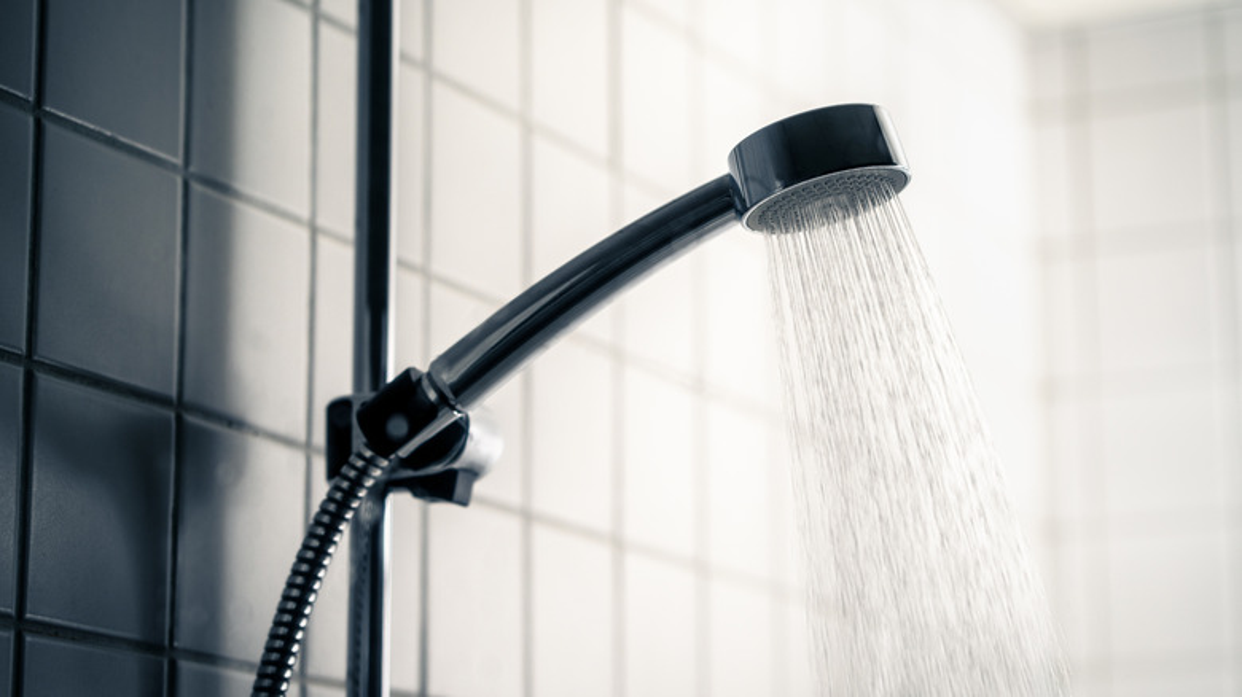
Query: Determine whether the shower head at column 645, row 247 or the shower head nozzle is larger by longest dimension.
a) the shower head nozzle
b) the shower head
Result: b)
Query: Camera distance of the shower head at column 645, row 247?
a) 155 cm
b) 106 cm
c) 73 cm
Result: b)
